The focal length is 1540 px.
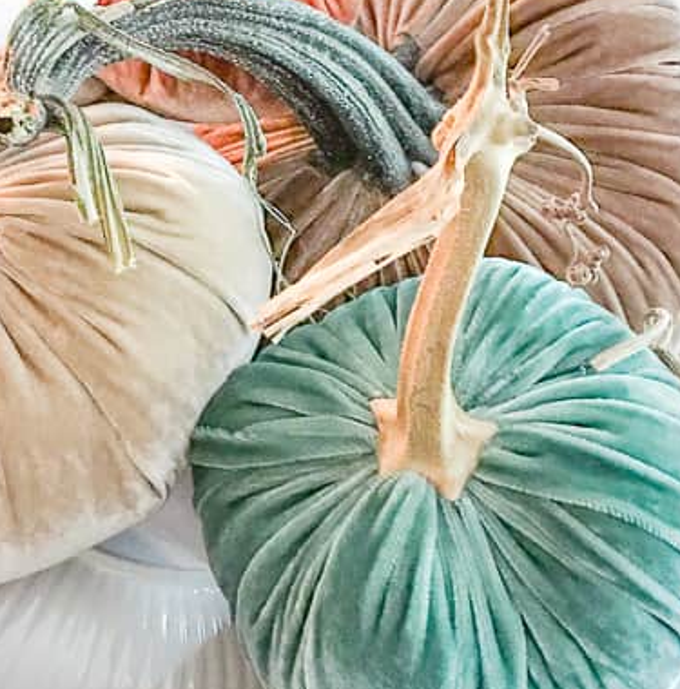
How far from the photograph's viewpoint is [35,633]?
28 cm

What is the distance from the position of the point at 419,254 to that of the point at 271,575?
3.1 inches

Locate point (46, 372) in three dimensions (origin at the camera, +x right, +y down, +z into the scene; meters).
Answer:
(-0.05, 0.00, 0.25)

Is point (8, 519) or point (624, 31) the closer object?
point (8, 519)

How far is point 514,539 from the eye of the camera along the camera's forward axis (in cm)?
24

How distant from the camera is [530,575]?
0.24 m

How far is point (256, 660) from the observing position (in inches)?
10.2

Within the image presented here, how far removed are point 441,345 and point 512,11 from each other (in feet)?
0.41

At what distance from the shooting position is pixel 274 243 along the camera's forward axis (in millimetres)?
305

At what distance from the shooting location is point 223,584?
10.5 inches

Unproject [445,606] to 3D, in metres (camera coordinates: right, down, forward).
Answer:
(0.02, 0.04, 0.24)

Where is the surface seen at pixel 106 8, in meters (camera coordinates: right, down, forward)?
(-0.04, -0.06, 0.26)

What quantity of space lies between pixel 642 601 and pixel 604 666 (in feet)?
0.04

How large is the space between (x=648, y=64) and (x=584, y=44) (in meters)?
0.01

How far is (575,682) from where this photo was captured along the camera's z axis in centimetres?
24

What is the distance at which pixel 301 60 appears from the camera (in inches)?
10.8

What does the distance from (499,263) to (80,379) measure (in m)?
0.08

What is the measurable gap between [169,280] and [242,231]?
0.8 inches

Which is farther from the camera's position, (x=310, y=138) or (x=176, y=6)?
(x=310, y=138)

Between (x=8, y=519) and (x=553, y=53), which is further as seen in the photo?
(x=553, y=53)

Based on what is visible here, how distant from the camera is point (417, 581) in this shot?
0.24m
